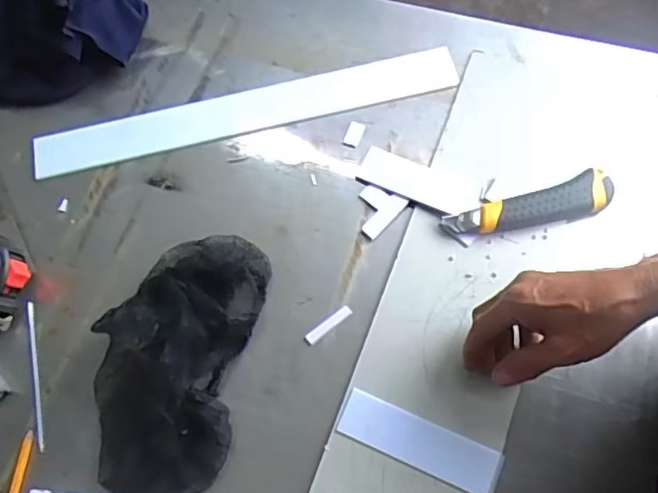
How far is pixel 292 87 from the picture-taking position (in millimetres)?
611

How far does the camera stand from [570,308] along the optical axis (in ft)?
1.31

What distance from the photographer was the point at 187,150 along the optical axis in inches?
23.26

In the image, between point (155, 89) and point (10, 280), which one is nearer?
point (10, 280)

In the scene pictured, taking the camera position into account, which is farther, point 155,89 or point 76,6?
point 155,89

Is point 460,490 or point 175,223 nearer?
point 460,490

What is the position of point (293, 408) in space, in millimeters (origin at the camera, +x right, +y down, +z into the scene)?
(-32, 142, 497)

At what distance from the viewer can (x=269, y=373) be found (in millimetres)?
511

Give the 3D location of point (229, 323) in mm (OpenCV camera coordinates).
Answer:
(-88, 68, 500)

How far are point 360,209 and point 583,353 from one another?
246 millimetres

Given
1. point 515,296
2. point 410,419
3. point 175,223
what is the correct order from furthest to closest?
point 175,223 → point 410,419 → point 515,296

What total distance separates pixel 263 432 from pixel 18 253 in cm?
28.9

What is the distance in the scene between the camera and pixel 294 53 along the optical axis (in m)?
0.63

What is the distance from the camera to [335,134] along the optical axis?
1.939 feet

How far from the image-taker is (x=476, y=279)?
0.53 m

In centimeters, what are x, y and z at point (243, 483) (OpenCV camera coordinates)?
(-7.4, 20.7, 49.4)

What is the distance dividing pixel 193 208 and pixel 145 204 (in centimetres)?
5.2

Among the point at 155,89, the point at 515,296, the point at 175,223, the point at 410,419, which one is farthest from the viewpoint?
the point at 155,89

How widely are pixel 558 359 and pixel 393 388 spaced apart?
0.14 meters

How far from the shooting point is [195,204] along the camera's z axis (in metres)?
0.57

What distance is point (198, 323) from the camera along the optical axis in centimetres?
48.7

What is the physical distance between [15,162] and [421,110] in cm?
43.2

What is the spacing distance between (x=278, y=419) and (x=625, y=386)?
0.30m
